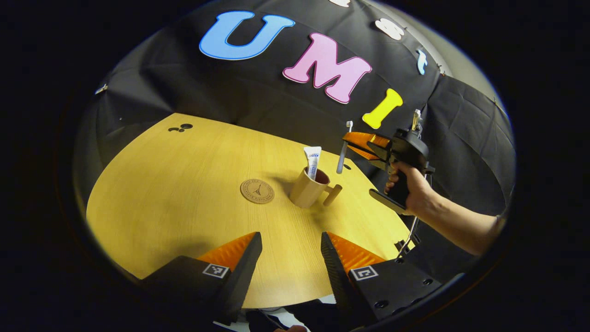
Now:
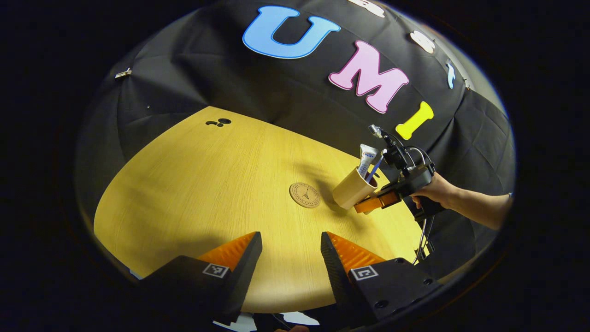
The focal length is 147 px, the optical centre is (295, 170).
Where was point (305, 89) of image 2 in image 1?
[261, 87]
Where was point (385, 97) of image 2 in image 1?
[346, 87]
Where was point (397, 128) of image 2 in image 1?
[364, 117]
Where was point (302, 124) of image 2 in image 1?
[262, 122]
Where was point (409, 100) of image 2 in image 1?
[373, 89]
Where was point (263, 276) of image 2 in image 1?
hidden
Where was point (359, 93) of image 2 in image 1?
[317, 85]
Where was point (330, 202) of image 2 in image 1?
[284, 197]
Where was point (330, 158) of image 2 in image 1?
[292, 154]
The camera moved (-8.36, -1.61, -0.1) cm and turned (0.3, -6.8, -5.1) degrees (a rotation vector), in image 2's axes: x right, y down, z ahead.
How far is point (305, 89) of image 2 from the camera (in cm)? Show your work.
Match in image 1: (261, 87)
Lens distortion: too large to triangulate
Estimated depth ~ 50.9 cm
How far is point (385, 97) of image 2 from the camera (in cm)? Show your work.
Match in image 1: (346, 87)
Lens distortion: too large to triangulate
Estimated depth ~ 51.4 cm
